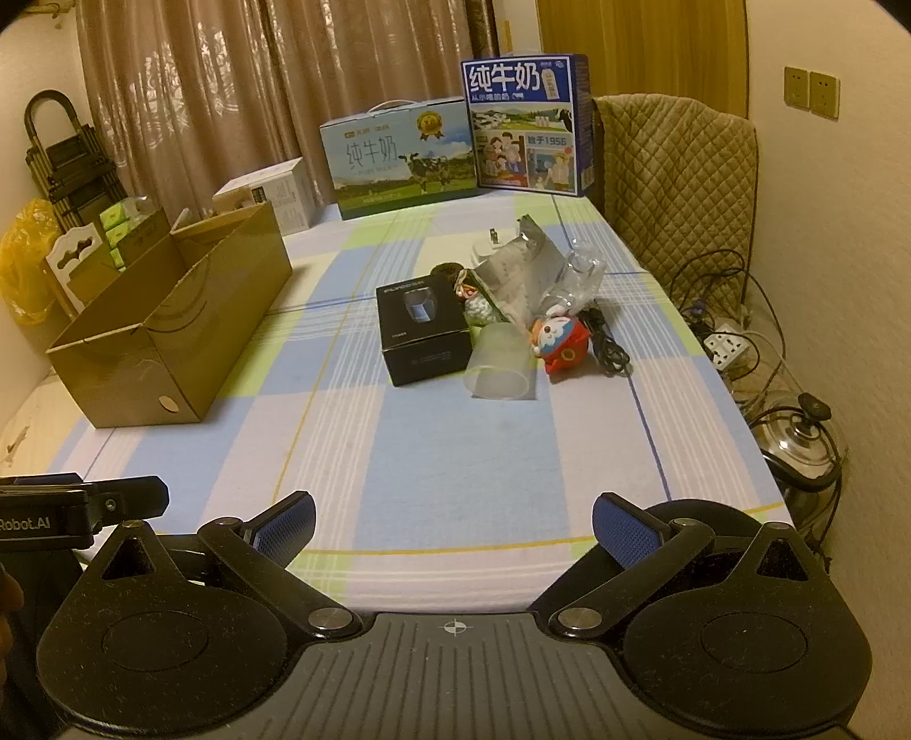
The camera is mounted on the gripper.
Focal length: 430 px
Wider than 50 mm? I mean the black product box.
Yes.
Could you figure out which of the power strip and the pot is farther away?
power strip
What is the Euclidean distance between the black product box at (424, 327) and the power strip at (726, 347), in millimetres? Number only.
664
